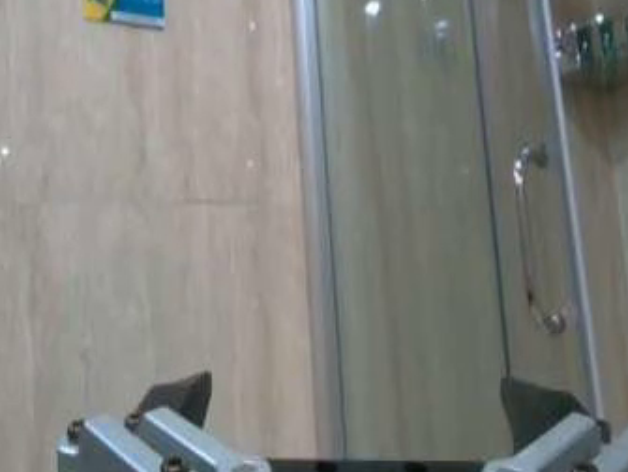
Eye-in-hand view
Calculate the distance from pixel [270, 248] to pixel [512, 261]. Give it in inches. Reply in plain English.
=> The 3D distance between pixel [270, 248] and pixel [512, 261] comes to 17.4 in.
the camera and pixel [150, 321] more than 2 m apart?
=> no
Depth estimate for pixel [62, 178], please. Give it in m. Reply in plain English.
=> From where the picture was taken, pixel [62, 178] is about 0.869 m away.
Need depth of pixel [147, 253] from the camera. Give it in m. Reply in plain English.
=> From the lens, pixel [147, 253] is about 0.914 m away.
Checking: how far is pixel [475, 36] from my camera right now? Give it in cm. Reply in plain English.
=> Looking through the camera, pixel [475, 36] is about 73.8 cm away.
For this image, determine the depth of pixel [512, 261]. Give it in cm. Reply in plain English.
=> The camera is separated from pixel [512, 261] by 68.1 cm.
